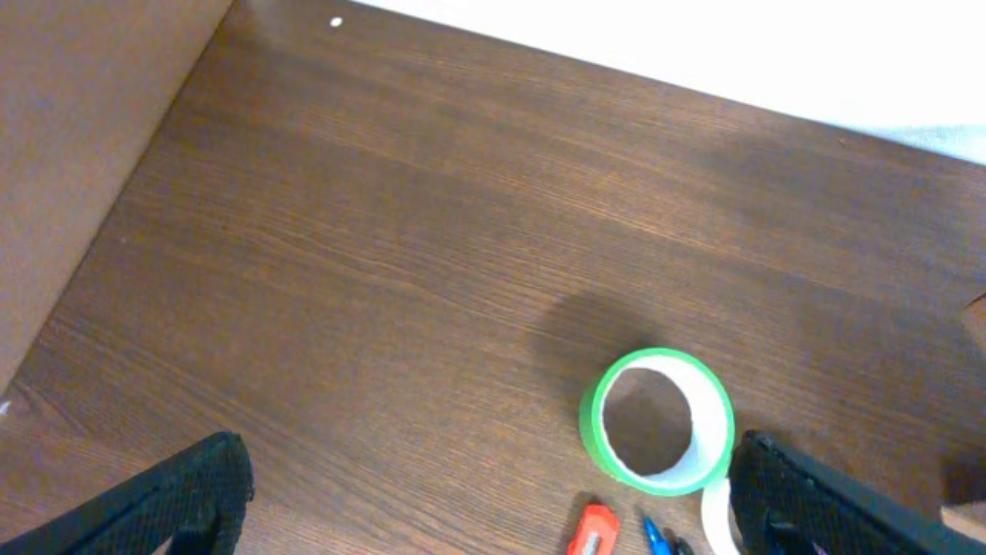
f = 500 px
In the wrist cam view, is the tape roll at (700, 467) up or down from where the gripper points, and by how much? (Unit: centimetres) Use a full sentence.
The gripper's vertical error to the tape roll at (700, 467), expressed in its own frame, is 17.7 cm down.
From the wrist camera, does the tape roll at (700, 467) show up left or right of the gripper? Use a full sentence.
Compared with the jaws, the tape roll at (700, 467) is off to the right.
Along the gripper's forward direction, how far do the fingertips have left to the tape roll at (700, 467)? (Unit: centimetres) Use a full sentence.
Along the tool axis, the tape roll at (700, 467) sits beyond the tool tip by 16.2 cm.
